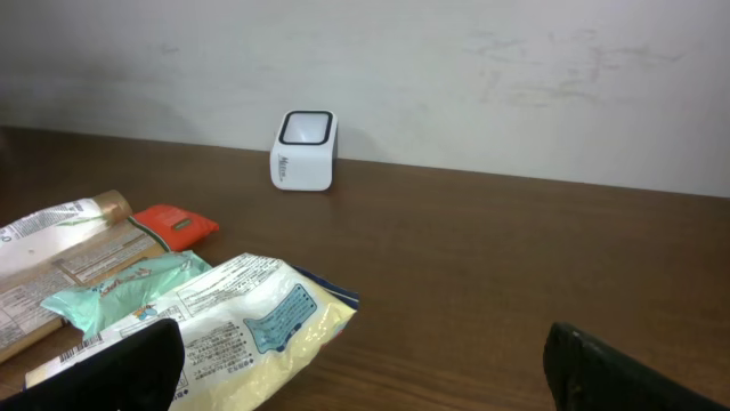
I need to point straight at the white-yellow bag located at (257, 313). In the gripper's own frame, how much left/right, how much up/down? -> 84 mm left; 130 mm down
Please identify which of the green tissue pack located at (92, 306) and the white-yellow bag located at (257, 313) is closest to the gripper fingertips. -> The white-yellow bag
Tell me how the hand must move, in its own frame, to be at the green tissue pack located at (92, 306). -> 213 mm left; 122 mm down; 156 mm forward
